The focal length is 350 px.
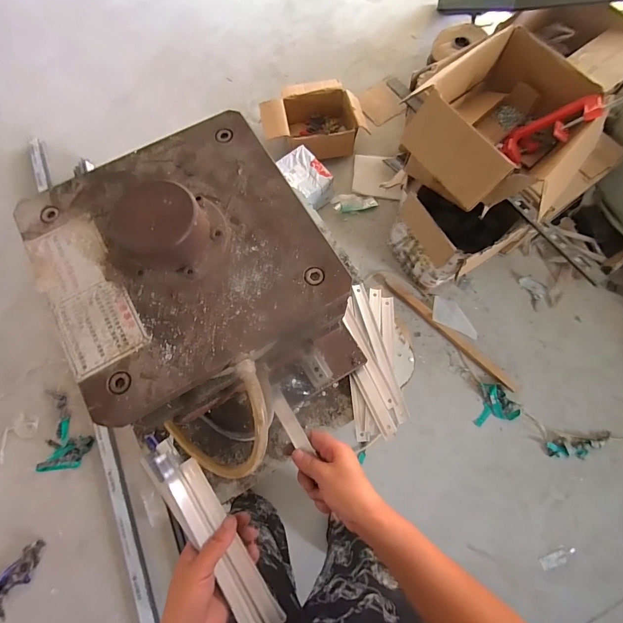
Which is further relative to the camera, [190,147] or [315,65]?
[315,65]

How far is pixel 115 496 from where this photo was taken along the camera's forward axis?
1249 millimetres

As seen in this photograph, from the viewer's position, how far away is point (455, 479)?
50.51 inches

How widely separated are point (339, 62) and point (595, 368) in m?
1.995

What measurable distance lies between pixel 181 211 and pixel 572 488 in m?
1.632

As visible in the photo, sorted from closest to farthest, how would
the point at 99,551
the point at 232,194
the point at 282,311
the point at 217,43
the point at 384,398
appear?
1. the point at 282,311
2. the point at 232,194
3. the point at 384,398
4. the point at 99,551
5. the point at 217,43

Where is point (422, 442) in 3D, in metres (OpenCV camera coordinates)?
(0.425, 0.501, 1.308)

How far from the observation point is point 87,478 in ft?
4.260

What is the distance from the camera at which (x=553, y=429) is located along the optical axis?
1335 mm

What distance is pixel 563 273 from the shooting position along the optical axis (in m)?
1.560

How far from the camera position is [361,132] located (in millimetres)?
1692

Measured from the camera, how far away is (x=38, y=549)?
1237 millimetres

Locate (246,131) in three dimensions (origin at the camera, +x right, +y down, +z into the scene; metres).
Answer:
(-0.062, -0.173, 0.337)

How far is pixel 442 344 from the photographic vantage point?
56.70 inches

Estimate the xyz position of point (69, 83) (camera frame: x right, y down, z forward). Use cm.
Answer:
(-123.2, -116.6, 182.7)

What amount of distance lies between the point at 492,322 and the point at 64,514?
1.825 m

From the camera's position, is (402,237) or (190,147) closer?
(190,147)

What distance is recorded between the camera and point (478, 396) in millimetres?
1374

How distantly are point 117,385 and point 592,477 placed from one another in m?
1.665

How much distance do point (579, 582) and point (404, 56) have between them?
248.6 cm

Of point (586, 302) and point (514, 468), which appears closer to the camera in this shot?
point (514, 468)

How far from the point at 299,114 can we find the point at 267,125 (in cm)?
15.7

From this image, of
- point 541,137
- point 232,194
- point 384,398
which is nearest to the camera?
point 232,194
